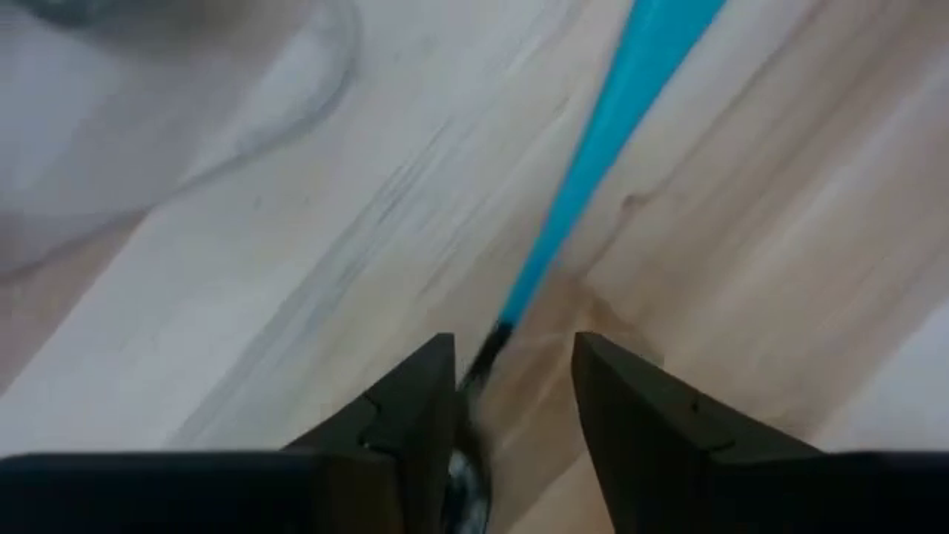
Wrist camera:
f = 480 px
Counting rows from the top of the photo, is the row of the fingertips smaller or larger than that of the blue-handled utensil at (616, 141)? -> Larger
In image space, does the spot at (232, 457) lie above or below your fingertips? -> Below
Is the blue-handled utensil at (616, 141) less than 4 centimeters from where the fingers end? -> No
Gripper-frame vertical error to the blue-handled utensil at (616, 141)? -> Up: 4.4 centimeters
